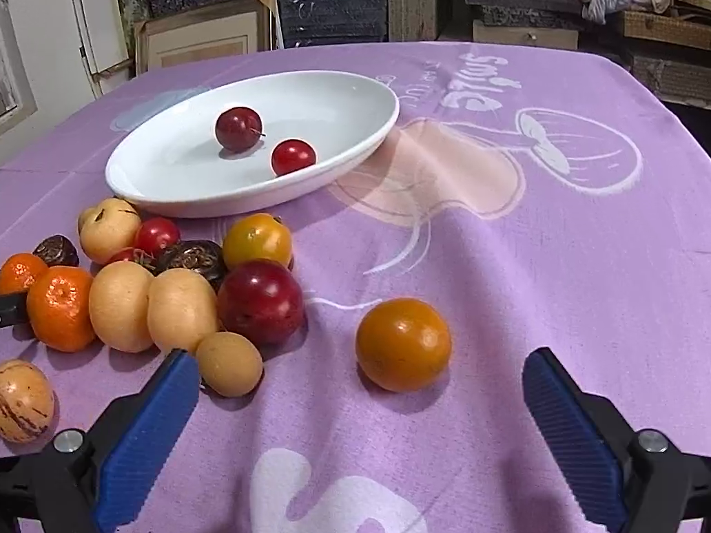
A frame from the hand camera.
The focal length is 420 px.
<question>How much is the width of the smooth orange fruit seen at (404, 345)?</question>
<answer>4 cm</answer>
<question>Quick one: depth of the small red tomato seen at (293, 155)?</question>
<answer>29 cm</answer>
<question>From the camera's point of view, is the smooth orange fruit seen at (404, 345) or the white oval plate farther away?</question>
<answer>the white oval plate</answer>
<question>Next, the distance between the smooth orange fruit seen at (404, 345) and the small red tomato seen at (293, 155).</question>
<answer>17 cm</answer>
